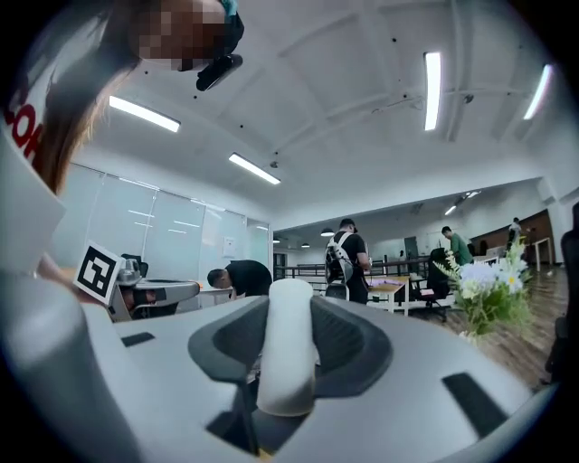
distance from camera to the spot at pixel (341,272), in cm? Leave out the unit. 137.7
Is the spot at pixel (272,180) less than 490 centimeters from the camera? Yes.
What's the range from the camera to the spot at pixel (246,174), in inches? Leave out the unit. 133.0
